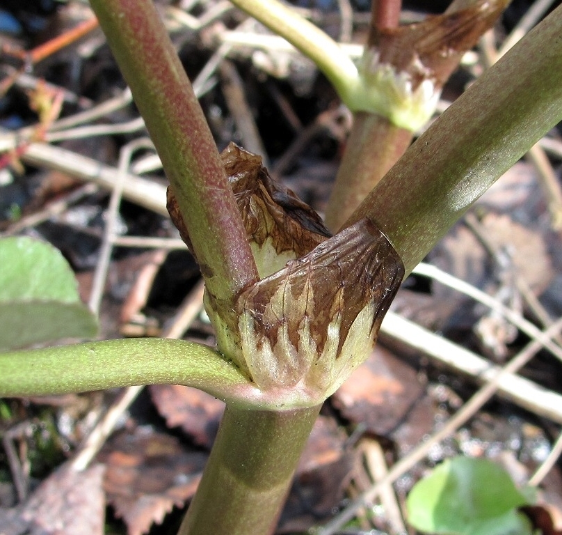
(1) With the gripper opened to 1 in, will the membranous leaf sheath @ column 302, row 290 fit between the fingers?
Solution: yep
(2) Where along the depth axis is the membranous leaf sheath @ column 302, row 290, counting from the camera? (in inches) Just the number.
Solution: 2.3
